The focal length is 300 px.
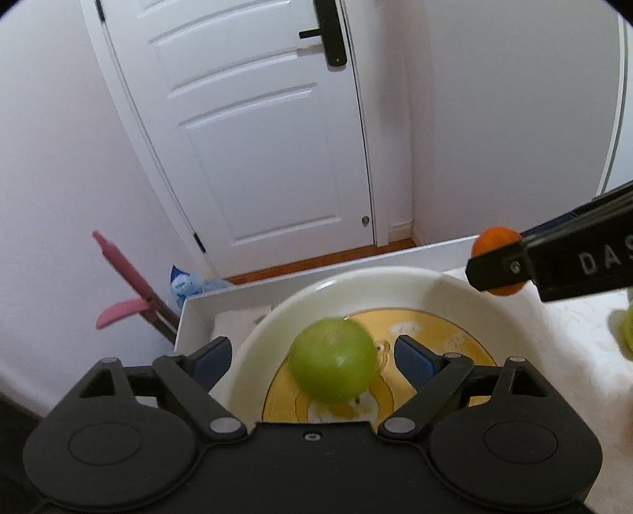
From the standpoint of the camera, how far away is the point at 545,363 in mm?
163

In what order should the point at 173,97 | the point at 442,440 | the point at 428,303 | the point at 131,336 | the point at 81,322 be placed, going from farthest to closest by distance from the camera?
the point at 173,97 > the point at 131,336 > the point at 81,322 > the point at 428,303 > the point at 442,440

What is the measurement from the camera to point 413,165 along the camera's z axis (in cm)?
109.2

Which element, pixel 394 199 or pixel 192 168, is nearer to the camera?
pixel 192 168

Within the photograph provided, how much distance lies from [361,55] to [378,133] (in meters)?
0.303

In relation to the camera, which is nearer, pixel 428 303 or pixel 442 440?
pixel 442 440

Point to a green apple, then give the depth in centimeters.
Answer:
(333,360), 15.1 centimeters

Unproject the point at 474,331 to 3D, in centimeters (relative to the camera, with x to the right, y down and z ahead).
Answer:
(11.5, 4.2, 18.8)

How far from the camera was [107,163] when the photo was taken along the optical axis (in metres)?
0.709

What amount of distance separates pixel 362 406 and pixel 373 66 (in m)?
1.017

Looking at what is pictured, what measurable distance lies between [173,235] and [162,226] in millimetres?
87

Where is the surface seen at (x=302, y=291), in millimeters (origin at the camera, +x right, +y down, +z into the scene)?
(-8, 13, 211)

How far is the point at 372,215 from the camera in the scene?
49.44 inches

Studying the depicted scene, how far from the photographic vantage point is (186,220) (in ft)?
3.730

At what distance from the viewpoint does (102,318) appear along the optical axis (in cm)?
34.6

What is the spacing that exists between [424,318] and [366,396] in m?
0.073

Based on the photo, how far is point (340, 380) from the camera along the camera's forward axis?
0.149m

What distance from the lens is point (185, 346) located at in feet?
0.658

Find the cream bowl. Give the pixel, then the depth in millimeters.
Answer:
(442, 285), 198 millimeters
